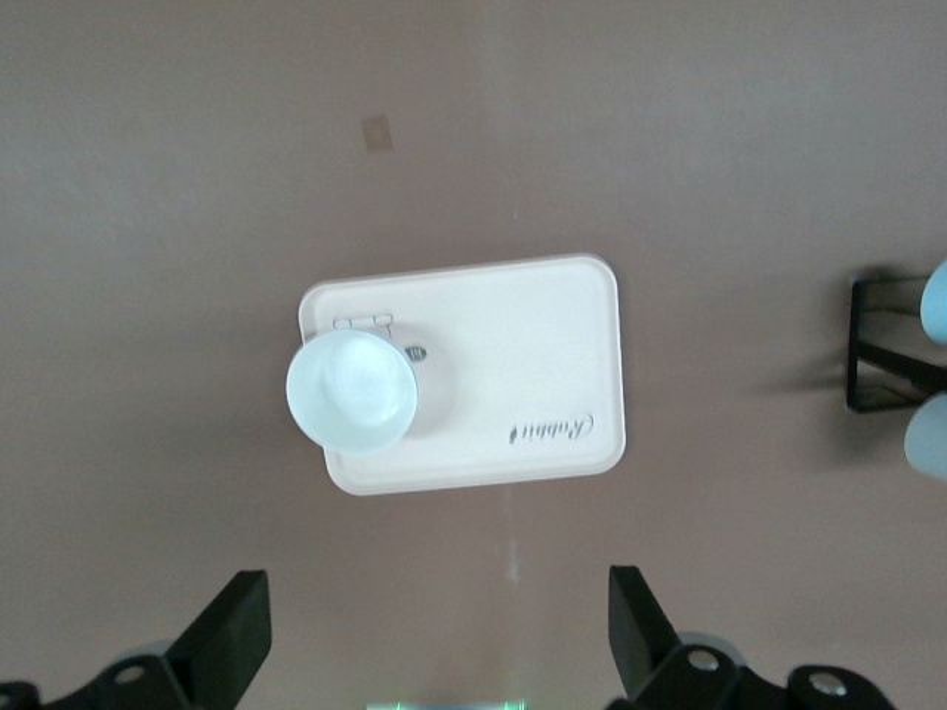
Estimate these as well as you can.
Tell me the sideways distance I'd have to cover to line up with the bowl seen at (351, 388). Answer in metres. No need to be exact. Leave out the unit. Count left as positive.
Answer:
0.11
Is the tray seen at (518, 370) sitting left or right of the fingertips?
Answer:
right
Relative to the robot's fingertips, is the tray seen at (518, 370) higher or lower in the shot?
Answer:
higher
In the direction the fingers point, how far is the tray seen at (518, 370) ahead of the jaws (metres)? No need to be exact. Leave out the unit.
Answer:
0.41
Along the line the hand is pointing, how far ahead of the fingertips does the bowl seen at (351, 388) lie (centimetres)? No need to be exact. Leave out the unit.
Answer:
40
